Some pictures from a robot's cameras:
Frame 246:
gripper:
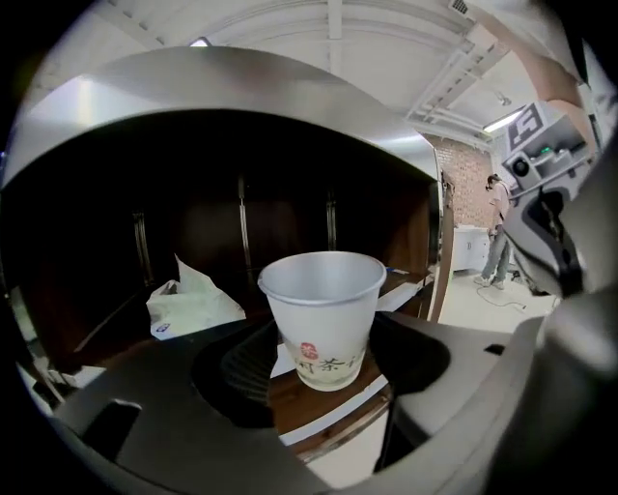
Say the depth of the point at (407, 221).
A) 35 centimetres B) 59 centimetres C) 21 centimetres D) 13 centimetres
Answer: A) 35 centimetres
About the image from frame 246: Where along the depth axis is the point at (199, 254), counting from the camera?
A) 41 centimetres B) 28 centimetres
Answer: A) 41 centimetres
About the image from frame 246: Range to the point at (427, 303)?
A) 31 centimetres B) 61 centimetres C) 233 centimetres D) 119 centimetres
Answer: A) 31 centimetres
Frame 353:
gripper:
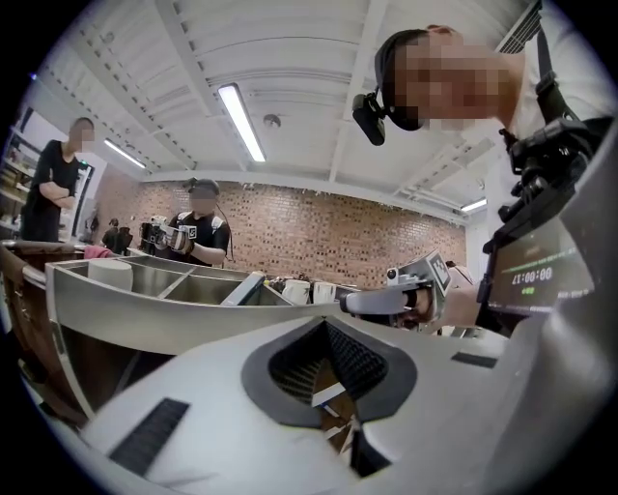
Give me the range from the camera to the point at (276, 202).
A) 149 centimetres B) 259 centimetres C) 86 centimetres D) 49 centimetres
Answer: B) 259 centimetres
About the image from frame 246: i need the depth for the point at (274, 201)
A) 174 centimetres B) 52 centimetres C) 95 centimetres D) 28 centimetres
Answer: B) 52 centimetres
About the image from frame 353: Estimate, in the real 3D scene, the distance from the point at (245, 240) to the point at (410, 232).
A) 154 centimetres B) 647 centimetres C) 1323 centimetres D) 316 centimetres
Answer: D) 316 centimetres
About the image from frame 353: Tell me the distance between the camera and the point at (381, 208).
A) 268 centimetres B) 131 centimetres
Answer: A) 268 centimetres
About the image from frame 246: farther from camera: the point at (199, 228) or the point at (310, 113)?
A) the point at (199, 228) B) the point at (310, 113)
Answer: A) the point at (199, 228)
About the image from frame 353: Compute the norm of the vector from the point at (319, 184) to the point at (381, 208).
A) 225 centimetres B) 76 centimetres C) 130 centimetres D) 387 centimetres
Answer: C) 130 centimetres
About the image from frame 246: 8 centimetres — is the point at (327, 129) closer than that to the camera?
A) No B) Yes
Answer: A) No
